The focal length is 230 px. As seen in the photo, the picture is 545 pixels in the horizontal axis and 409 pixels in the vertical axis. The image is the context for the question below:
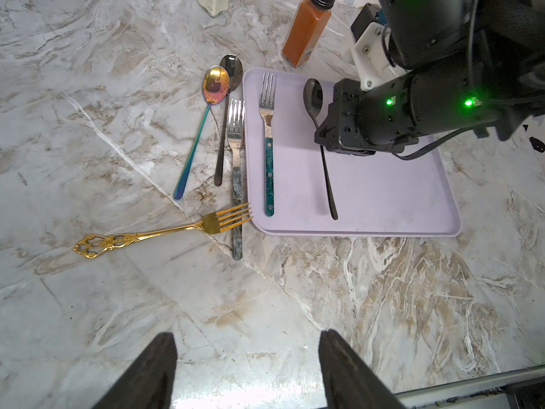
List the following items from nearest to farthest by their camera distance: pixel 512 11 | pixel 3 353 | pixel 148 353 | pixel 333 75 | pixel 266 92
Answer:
pixel 148 353, pixel 512 11, pixel 3 353, pixel 266 92, pixel 333 75

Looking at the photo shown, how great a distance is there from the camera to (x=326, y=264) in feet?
1.075

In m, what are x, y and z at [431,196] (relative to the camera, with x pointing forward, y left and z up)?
(0.439, -0.279, 0.012)

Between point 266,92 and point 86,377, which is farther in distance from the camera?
point 266,92

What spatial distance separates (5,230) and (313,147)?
40.1cm

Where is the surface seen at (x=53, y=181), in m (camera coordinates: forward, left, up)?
(0.242, 0.254, 0.025)

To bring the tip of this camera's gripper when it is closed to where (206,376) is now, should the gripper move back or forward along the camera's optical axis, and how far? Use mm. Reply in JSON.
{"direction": "forward", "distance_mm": 144}

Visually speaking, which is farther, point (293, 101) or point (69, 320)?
point (293, 101)

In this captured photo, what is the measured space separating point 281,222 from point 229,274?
98mm

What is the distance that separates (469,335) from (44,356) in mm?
549

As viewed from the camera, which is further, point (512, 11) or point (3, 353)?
point (3, 353)

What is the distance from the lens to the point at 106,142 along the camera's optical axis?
0.275 metres

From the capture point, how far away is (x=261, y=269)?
0.294 metres

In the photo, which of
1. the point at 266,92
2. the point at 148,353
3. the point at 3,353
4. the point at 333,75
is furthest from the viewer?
the point at 333,75

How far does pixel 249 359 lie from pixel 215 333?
48mm

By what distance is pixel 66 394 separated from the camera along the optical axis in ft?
0.631

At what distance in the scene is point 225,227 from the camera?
290 mm

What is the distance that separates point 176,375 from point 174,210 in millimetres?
171

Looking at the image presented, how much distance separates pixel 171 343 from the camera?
86mm

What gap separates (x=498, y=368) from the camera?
0.371m

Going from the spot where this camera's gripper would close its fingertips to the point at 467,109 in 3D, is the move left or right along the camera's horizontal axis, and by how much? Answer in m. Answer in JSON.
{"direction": "right", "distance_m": 0.148}

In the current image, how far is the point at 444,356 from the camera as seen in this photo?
0.346m

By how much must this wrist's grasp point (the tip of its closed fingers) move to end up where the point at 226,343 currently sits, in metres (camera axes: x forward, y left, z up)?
(0.161, 0.044, -0.095)

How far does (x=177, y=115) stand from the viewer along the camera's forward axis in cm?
32.1

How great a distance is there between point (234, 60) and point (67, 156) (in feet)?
0.874

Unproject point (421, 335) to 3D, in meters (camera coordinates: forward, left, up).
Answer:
(0.344, -0.211, -0.175)

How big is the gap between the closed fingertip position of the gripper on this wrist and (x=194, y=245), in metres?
0.202
